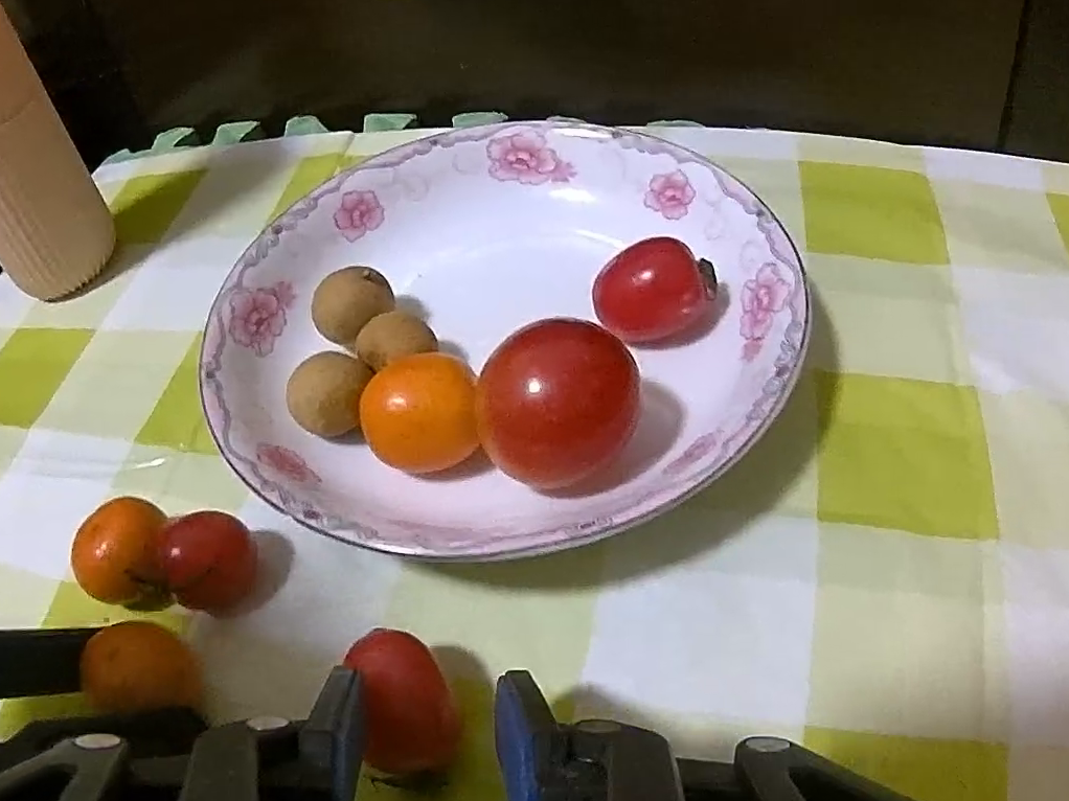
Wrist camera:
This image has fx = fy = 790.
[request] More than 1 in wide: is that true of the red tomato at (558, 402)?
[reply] Yep
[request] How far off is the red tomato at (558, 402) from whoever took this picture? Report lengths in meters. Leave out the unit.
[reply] 0.180
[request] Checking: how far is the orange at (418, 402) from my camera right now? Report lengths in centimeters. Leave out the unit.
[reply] 20.2
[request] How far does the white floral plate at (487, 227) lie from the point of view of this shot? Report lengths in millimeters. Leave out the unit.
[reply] 271
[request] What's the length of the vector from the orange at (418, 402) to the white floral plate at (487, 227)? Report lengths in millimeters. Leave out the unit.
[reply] 104
